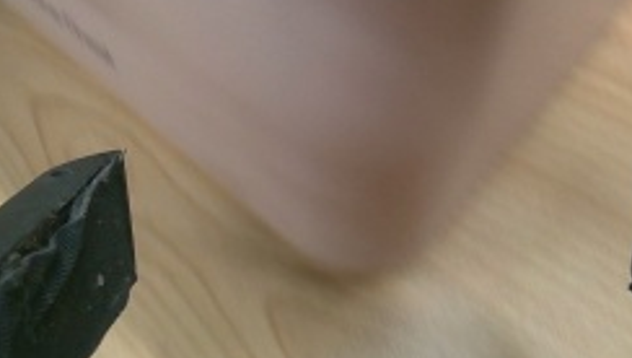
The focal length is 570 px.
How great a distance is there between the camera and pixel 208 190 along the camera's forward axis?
0.512ft

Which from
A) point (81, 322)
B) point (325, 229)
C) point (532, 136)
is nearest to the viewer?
point (81, 322)

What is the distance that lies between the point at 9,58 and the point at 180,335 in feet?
0.366

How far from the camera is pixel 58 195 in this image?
0.253ft

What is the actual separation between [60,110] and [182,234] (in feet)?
0.195

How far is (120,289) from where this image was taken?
0.294 ft

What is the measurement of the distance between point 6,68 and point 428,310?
14.9 cm

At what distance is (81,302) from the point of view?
0.257 ft

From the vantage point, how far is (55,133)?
0.549 feet

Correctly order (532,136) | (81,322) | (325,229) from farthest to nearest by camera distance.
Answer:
(532,136) > (325,229) > (81,322)

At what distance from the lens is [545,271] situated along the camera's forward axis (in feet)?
0.464

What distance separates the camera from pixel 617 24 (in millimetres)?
182

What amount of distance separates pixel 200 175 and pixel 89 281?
80mm

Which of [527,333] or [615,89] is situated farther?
[615,89]

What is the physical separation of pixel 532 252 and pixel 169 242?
9.3cm

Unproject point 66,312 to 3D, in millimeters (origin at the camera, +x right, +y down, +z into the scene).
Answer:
(-32, 17, 75)

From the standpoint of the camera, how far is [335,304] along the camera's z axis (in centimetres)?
13.9

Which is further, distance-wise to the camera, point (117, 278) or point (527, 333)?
point (527, 333)

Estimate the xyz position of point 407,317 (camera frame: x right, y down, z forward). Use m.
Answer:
(0.022, 0.033, 0.137)

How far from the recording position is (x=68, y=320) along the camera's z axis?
0.076 metres

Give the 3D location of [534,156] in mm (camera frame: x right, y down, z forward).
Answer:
(62, -6, 158)

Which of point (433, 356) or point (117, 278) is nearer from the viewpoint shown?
point (117, 278)
